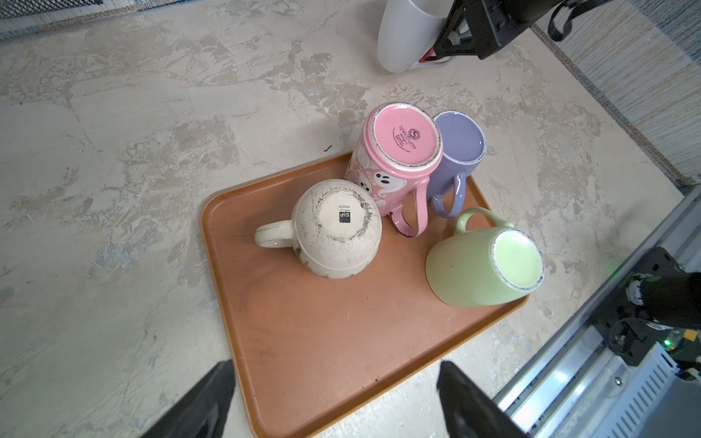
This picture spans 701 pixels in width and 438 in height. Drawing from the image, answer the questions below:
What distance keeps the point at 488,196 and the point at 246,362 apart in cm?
39.5

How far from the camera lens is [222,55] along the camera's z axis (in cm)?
39.3

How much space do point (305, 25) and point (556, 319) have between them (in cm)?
58.7

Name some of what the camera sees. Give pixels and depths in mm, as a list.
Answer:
- cream mug (338,227): 233 mm
- orange tray (303,341): 278 mm

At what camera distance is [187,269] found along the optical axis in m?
0.29

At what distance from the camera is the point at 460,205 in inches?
11.85

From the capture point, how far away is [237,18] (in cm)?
42.3

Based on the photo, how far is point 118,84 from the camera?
0.35m

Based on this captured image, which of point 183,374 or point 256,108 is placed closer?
point 183,374

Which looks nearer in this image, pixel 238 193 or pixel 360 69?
pixel 238 193

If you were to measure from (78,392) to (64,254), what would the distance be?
13.5 cm

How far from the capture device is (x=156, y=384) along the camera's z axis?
0.25m

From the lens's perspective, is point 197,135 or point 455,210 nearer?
point 455,210

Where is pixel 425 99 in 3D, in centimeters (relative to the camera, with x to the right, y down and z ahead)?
(15.5, -18.3, 43.0)

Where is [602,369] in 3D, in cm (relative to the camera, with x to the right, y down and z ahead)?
(34.9, 19.4, 32.1)

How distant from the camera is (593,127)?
0.47 m

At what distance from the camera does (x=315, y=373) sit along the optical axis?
27.0 centimetres

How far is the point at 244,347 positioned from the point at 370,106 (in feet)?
1.20
